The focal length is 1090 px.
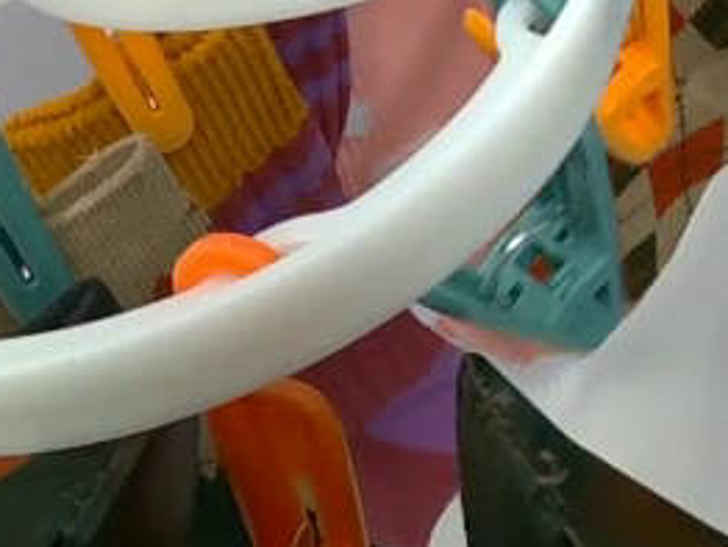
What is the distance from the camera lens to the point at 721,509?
590 mm

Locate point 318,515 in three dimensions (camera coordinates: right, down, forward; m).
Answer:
(-0.006, 0.031, 0.139)

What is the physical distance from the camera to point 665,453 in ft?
2.017

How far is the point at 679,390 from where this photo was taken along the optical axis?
2.081 feet

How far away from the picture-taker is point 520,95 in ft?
0.394

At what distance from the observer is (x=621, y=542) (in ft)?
0.280

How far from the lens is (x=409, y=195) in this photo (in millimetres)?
113

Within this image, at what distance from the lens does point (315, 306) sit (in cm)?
11.1

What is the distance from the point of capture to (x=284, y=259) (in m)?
0.111

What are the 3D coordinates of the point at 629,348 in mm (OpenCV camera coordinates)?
(157, 44, 656)

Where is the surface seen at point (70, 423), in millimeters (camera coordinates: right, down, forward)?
(-30, 15, 110)

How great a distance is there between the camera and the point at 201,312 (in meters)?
0.108
